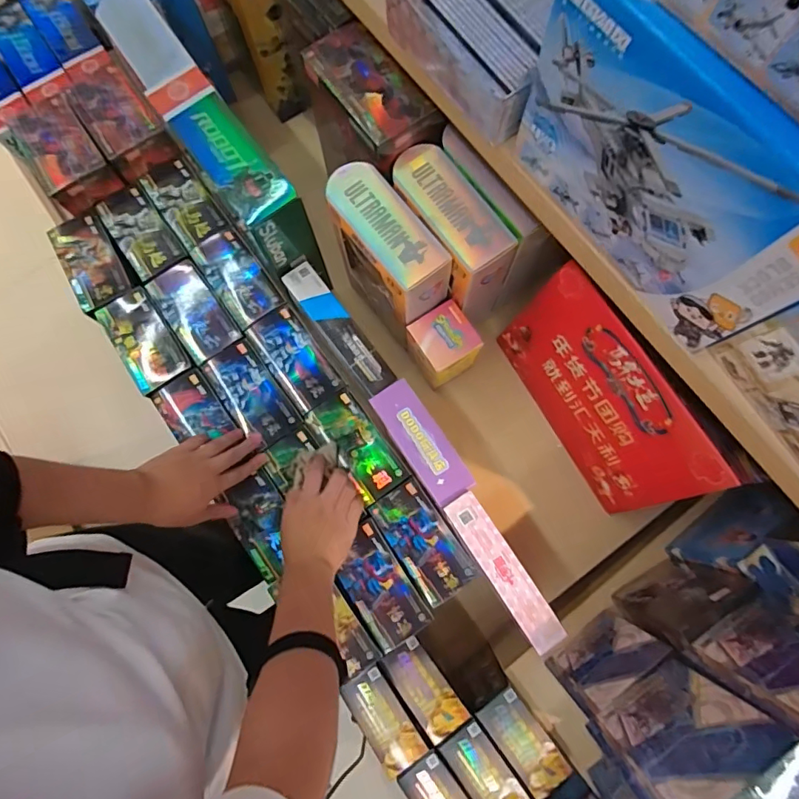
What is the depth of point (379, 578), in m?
0.599
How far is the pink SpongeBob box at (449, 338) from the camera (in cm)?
64.4
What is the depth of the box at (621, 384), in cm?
59.4
